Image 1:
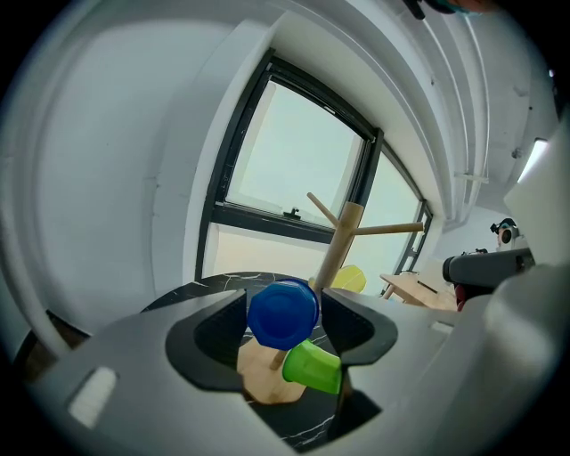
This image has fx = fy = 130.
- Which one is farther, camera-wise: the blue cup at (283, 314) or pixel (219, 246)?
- Pixel (219, 246).
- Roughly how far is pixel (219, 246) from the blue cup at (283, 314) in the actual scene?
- Approximately 27.8 in.
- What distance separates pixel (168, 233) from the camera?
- Approximately 11.1 in.
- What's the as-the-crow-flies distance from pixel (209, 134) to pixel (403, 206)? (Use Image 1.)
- Approximately 78.5 in.
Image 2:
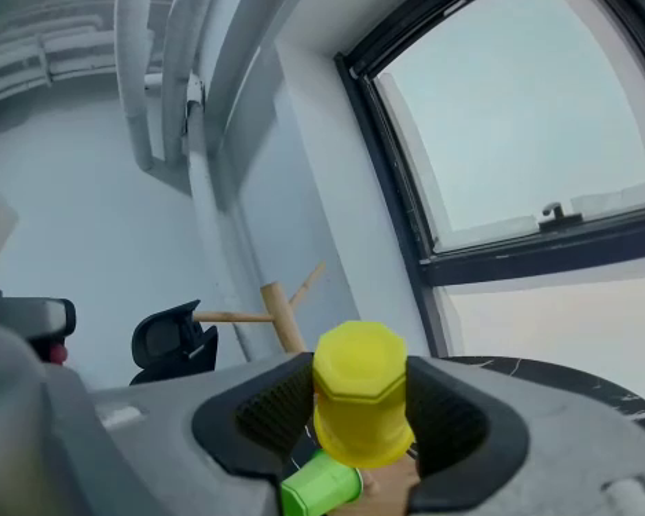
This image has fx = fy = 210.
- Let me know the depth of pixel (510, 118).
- Approximately 13.7 in.
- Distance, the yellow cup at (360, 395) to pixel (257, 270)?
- Approximately 47.1 in.
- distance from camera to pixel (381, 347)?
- Approximately 4.1 in.
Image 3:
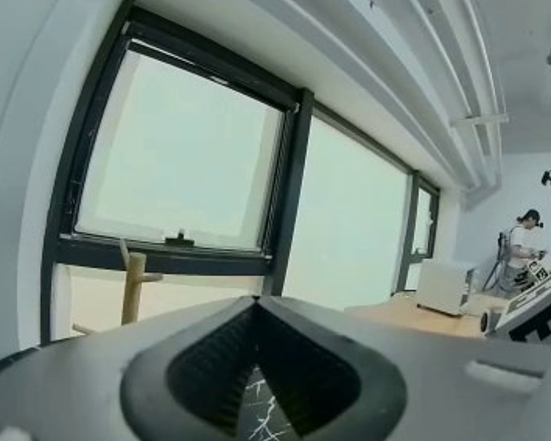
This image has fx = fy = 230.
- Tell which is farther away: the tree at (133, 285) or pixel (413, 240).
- Pixel (413, 240).
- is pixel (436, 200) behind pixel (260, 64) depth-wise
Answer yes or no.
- Yes.
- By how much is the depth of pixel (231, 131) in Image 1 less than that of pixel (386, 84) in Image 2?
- 5.0 in.
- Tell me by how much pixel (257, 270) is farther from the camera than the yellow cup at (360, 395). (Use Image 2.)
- Approximately 44.4 in.
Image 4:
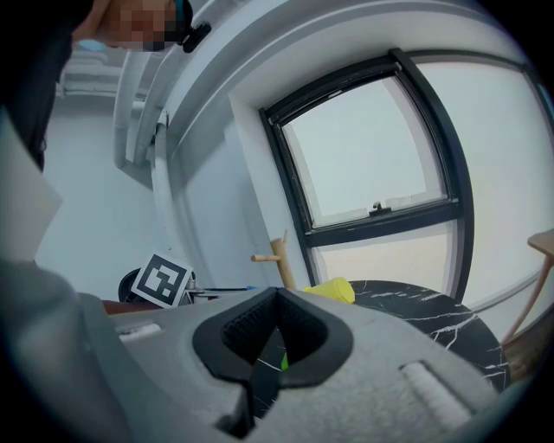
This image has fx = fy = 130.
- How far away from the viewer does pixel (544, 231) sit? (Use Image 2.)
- Approximately 13.8 in.
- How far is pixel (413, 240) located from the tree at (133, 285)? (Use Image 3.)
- Approximately 101.8 in.
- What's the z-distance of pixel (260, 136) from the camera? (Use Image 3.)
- Approximately 42.7 in.
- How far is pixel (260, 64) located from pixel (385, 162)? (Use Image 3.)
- Approximately 54.7 in.
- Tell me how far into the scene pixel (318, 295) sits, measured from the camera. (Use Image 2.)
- Approximately 26.6 in.
